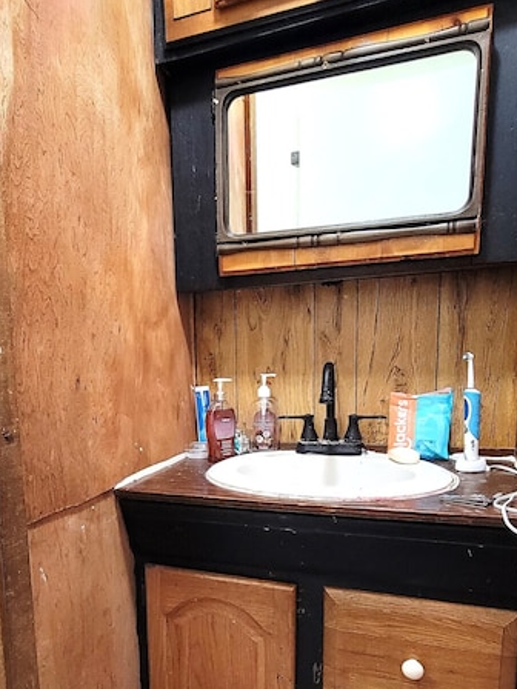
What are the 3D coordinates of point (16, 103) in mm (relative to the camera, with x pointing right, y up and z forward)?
(-414, 393, 967)

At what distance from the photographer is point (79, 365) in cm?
108

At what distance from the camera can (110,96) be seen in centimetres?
129

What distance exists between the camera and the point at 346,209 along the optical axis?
152 centimetres

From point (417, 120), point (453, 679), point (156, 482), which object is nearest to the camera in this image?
point (453, 679)

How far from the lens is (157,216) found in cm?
151

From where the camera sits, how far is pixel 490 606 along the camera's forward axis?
3.47 ft

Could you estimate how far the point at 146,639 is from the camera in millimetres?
1243

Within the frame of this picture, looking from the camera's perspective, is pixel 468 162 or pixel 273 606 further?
pixel 468 162

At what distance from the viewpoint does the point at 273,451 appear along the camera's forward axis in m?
1.53

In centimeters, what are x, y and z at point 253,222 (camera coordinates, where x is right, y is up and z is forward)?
(-3, 30, 156)

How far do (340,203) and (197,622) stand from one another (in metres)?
1.10

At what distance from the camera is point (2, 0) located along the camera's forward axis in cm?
95

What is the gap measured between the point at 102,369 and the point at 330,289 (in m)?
0.73

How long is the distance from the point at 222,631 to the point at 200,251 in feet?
3.28

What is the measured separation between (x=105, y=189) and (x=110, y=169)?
0.05 metres

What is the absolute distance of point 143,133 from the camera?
1.46 meters

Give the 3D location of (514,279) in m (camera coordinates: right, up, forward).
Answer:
(0.61, 0.13, 1.51)

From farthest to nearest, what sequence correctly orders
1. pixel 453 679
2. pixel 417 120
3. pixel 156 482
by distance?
pixel 417 120 → pixel 156 482 → pixel 453 679

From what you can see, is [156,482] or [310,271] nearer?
[156,482]

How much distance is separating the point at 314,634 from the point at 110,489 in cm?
56

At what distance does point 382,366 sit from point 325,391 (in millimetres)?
186
